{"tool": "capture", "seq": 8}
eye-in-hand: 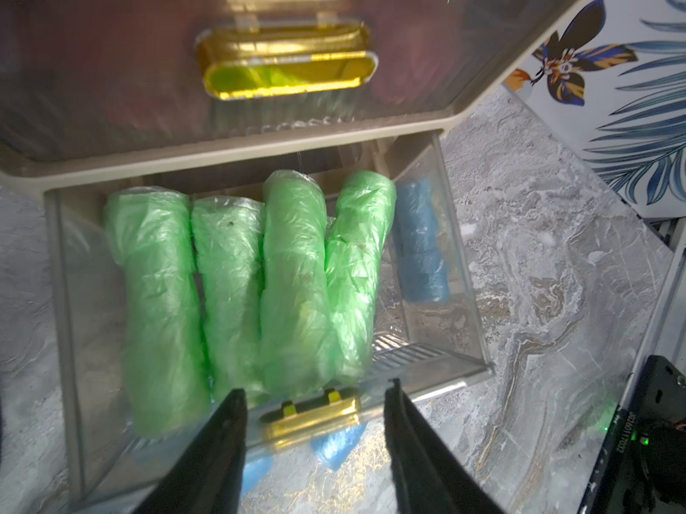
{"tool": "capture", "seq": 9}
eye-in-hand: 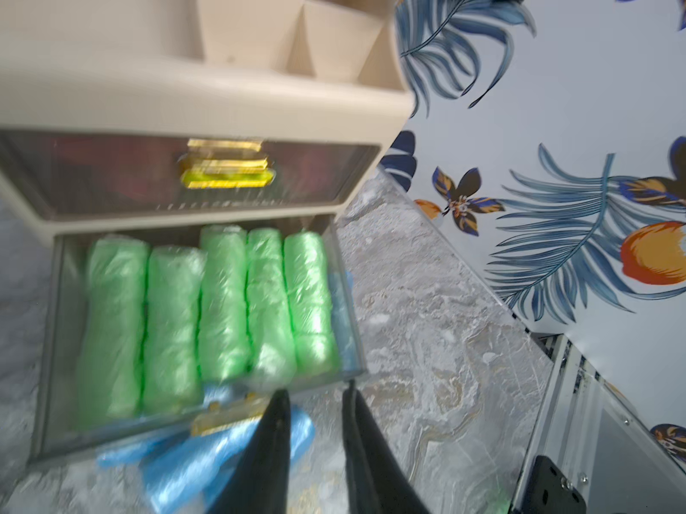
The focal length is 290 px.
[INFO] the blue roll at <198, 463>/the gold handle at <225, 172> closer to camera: the gold handle
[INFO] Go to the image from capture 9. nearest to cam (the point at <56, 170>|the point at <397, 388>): the point at <56, 170>
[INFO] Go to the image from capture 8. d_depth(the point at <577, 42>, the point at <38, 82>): 31.9 centimetres
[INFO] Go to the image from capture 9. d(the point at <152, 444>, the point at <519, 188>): 55.0 centimetres
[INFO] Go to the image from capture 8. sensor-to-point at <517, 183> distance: 37.4 centimetres
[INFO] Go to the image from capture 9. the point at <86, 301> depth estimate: 16.9 centimetres
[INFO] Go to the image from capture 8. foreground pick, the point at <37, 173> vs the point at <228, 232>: the point at <37, 173>
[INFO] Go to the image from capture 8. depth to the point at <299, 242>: 15.2 centimetres
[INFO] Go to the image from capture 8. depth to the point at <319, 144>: 12.8 centimetres
